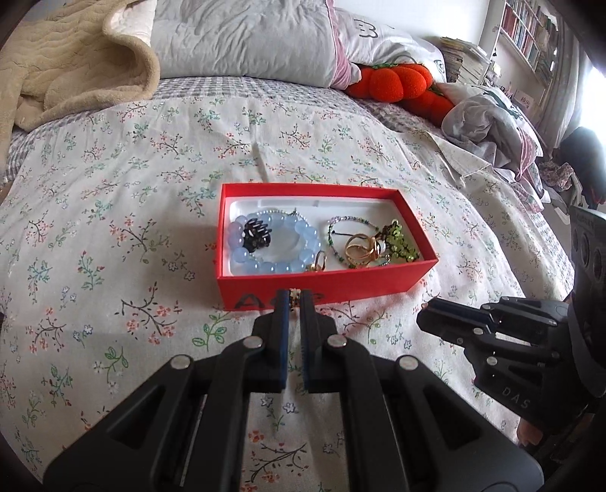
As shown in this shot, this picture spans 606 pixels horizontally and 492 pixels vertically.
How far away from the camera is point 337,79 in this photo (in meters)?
0.60

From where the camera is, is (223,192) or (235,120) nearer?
(223,192)

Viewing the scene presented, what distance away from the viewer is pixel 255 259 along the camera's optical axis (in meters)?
0.17

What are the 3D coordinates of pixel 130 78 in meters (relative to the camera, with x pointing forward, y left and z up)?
(0.334, 0.367, 0.363)

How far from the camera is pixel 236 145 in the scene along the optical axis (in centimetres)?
34.0

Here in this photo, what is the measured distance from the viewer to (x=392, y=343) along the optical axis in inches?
6.95

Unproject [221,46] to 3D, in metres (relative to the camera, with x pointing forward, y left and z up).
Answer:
(0.450, 0.193, 0.521)

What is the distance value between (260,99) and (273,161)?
0.18 m

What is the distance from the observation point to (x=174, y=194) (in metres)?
0.24

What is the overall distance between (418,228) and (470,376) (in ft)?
0.56

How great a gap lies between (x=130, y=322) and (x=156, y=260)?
6.2 cm

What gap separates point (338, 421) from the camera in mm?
128

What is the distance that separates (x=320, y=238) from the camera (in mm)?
195

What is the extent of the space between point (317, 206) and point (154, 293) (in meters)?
0.16

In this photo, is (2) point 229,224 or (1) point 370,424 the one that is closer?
(1) point 370,424

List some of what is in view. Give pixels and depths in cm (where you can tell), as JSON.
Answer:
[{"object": "tiny gold earring", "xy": [294, 295]}, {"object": "flowery bed cover", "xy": [113, 211], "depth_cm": 20.6}, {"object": "pale blue bead bracelet", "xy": [272, 242]}, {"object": "red box", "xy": [325, 286], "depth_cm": 16.5}]

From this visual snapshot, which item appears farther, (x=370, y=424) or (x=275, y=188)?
(x=275, y=188)

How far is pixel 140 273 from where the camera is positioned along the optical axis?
0.567 feet
